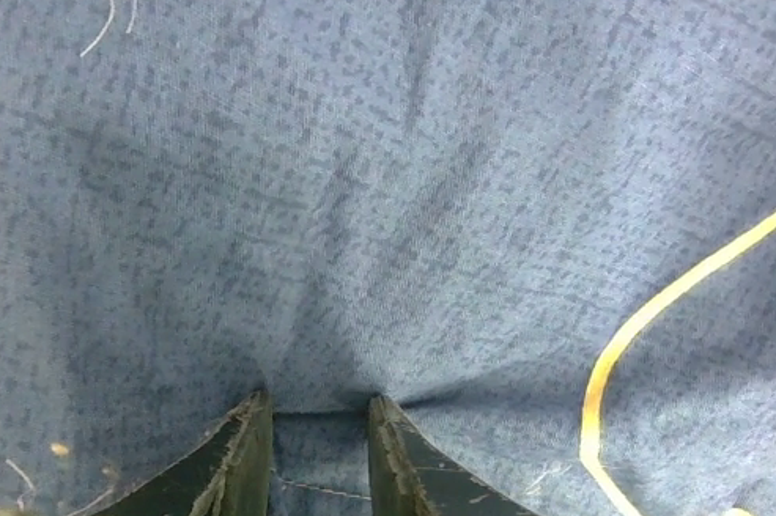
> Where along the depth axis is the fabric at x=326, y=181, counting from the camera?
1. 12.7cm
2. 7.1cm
1
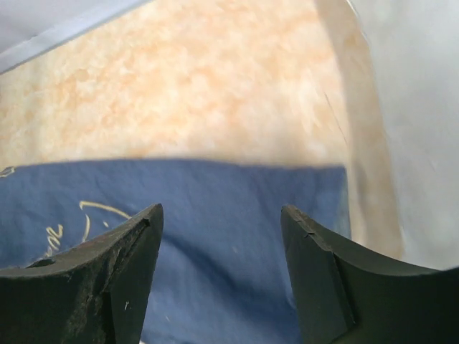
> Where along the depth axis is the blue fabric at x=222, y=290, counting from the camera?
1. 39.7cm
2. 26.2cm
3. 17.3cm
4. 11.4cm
2
